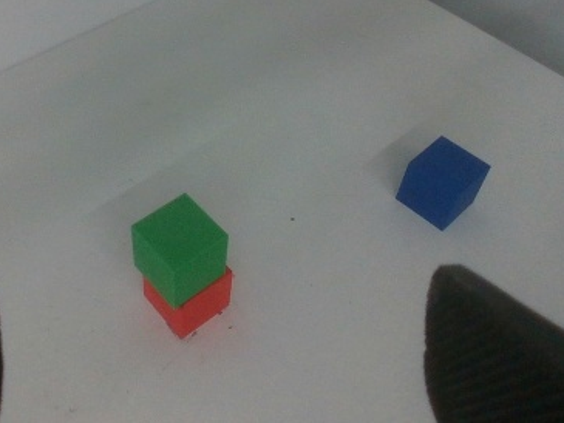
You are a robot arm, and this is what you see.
Operator: Is the blue cube near (x=444, y=173) narrow enough to go between the gripper's fingers at their full opening of 3cm?
(A) No
(B) Yes
Robot: A
Operator: If the robot picked up the green cube near (x=180, y=240), which horizontal direction would it need to carry it to reach the blue cube near (x=444, y=173)?
(A) left
(B) right
Robot: B
Operator: If the robot picked up the green cube near (x=180, y=240), which way would it have to carry it in the image to reach the blue cube near (x=444, y=173), down or up?
(A) up
(B) down
Robot: A
